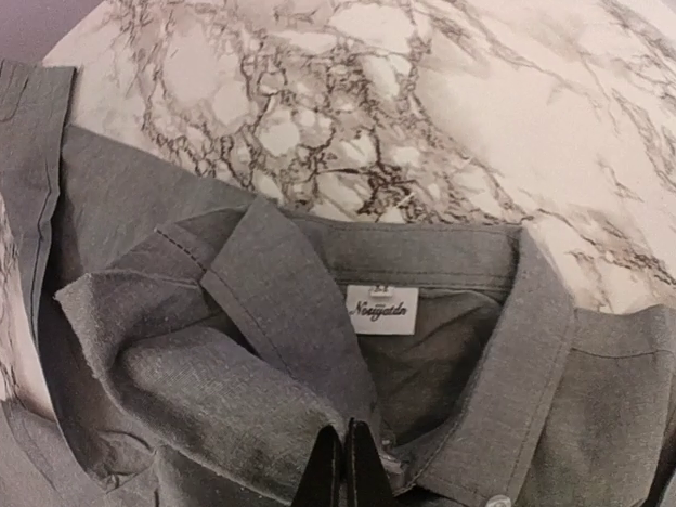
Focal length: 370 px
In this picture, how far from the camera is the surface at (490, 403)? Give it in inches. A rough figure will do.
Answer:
5 in.
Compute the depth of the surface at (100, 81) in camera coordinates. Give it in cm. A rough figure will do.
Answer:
I'd say 23 cm.
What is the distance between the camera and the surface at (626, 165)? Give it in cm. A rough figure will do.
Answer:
The depth is 16 cm.
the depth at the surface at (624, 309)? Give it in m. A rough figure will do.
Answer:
0.15 m, roughly.
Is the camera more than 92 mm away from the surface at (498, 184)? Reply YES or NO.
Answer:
YES
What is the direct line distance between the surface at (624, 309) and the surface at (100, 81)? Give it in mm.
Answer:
My estimate is 382 mm.
